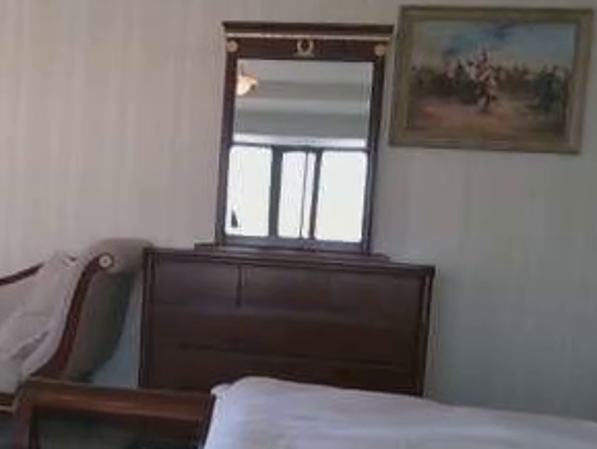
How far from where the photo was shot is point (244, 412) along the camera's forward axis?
152.5 cm

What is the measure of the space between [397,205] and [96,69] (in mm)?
1531

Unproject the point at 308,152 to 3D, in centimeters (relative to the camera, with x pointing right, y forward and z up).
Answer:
(3.9, 374.4, 31.7)

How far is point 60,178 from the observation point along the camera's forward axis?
381.3 cm

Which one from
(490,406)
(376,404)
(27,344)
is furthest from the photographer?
(490,406)

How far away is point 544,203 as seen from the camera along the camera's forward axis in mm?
3739

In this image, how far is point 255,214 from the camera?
147.04 inches

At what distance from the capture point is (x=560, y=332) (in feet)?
12.195

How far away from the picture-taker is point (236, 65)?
374.9 centimetres

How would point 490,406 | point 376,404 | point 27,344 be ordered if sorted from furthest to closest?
point 490,406 > point 27,344 > point 376,404

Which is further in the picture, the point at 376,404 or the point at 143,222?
the point at 143,222

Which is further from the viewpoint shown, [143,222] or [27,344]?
[143,222]

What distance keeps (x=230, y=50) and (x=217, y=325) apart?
4.150ft

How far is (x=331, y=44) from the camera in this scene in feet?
12.210

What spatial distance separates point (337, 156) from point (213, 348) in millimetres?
1057

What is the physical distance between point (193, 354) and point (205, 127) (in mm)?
1103

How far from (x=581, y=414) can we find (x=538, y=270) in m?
0.667

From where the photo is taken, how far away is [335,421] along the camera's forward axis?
58.39 inches

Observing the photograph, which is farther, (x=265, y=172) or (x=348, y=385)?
(x=265, y=172)

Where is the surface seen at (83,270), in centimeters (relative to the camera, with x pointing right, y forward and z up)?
(-81.7, 303.9, -17.2)

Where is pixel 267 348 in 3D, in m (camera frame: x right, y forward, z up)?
(-0.126, 3.277, -0.503)

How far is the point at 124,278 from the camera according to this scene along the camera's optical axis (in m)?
3.439

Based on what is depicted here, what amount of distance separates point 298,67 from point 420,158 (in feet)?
2.219
